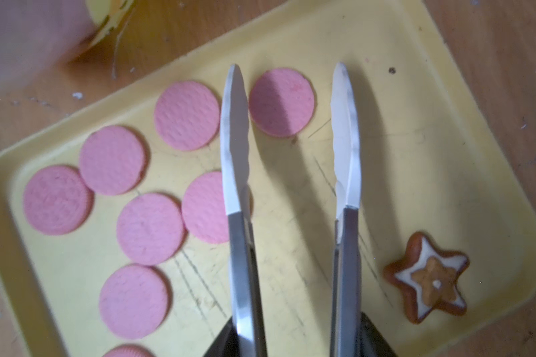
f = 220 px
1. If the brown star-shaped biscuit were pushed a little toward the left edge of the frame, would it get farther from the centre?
no
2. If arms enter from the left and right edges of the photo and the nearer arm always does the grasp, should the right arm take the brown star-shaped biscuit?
yes
